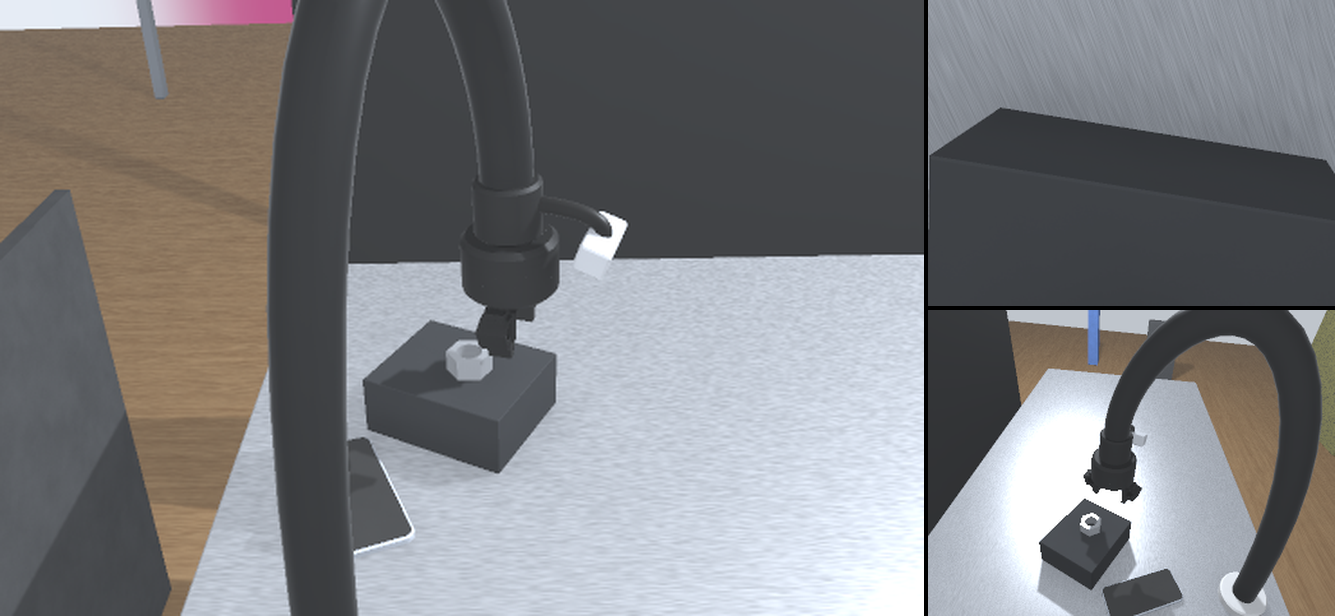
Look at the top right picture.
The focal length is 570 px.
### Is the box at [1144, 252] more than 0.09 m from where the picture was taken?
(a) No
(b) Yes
b

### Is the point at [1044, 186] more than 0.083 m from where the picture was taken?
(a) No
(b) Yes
b

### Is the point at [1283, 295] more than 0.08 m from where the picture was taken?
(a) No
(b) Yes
b

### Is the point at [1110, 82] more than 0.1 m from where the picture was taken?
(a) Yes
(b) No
a

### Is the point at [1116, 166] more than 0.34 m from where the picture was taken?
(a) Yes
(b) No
b

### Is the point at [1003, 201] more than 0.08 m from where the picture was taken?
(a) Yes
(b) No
a

